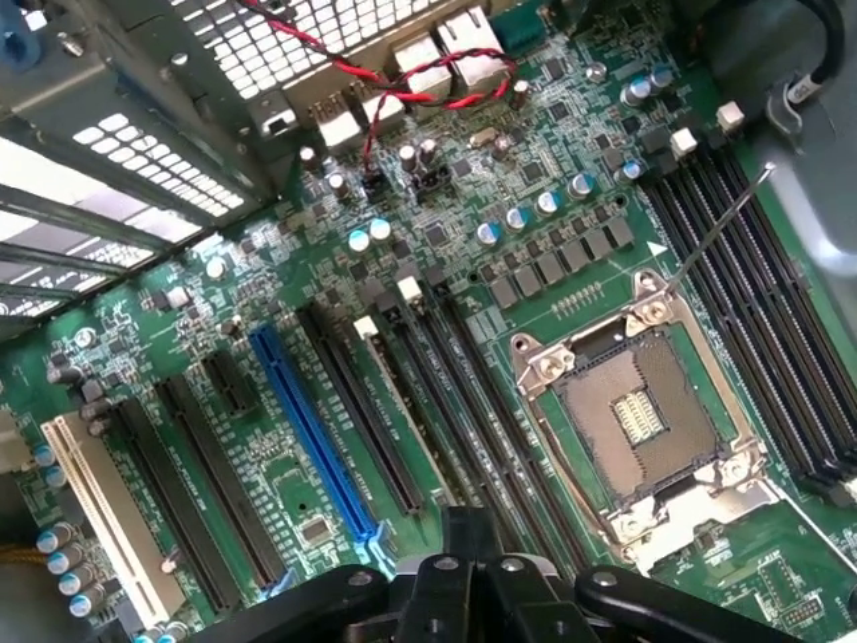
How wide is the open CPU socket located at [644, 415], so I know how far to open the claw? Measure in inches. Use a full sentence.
The real width of the open CPU socket located at [644, 415] is roughly 3.1in.
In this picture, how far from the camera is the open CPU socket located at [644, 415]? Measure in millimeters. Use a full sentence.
Seen from the camera, the open CPU socket located at [644, 415] lies at a depth of 211mm.
